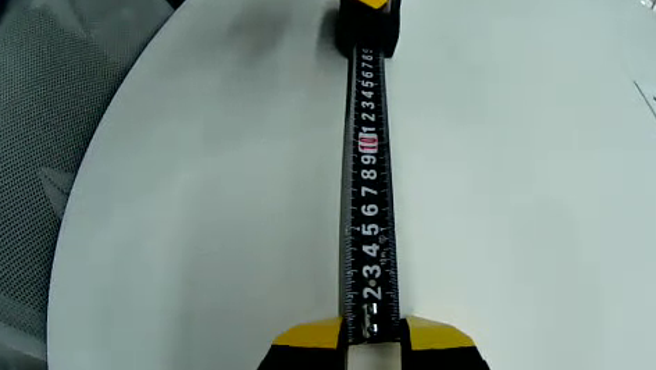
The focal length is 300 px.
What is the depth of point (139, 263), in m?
0.138
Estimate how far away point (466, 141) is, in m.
0.180
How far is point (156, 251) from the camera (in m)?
0.143
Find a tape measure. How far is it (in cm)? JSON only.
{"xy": [370, 296], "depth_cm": 11.6}
